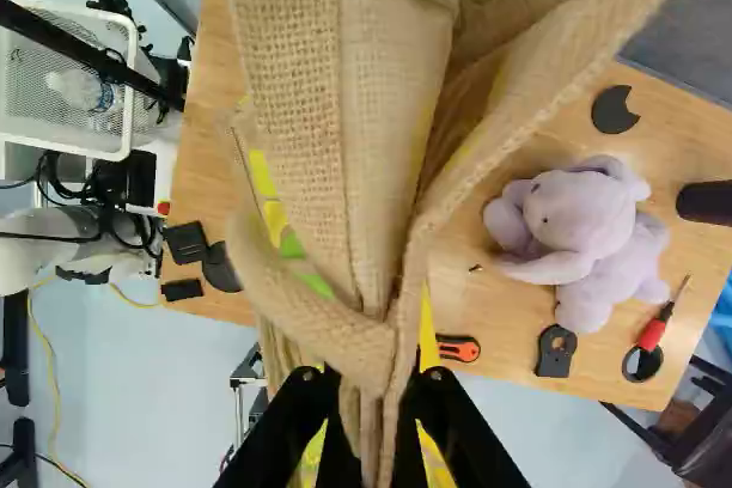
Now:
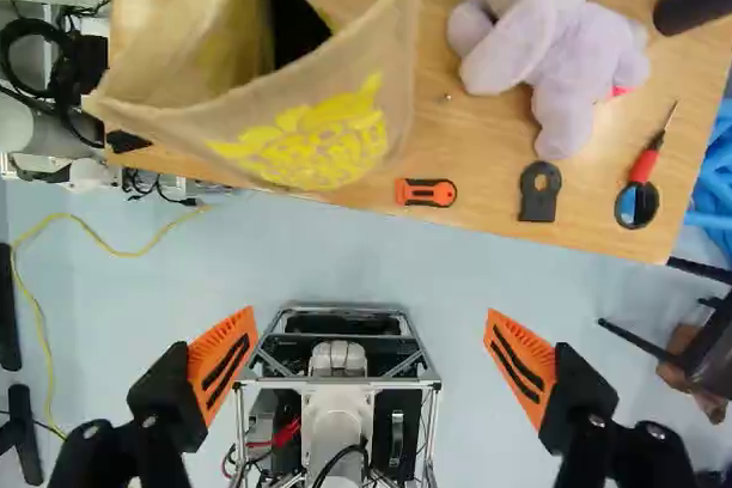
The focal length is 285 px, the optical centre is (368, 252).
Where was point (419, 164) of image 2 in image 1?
[446, 321]
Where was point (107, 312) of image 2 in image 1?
[118, 357]
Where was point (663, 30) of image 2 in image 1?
[683, 216]
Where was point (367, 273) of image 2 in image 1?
hidden
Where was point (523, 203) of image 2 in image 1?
[540, 359]
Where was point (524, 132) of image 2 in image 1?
[545, 298]
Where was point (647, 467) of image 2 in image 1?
on the gripper
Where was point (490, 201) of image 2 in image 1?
[510, 355]
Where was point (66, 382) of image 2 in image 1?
[71, 419]
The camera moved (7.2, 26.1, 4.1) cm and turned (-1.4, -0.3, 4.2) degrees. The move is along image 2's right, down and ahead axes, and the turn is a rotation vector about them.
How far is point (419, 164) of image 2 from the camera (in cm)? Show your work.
Same point in image 1: (446, 321)
Lens distortion: small
Without the rotation = (446, 321) rotated by (1.4, 0.3, -4.2) degrees = (452, 308)
Shift in y = 308 - 164 = 144 px
Pixels from centre = 308 - 252 = 56 px
Depth = (focal length * move down - pixels from centre * move ahead) / shift = (285 * 26.1 - 56 * 4.1) / 144 = (7438.5 - 229.6) / 144 = 7208.9 / 144 = 50.1 cm
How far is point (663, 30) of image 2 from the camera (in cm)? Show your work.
Same point in image 1: (683, 216)
Lens distortion: too large to triangulate
Depth: about 46.0 cm
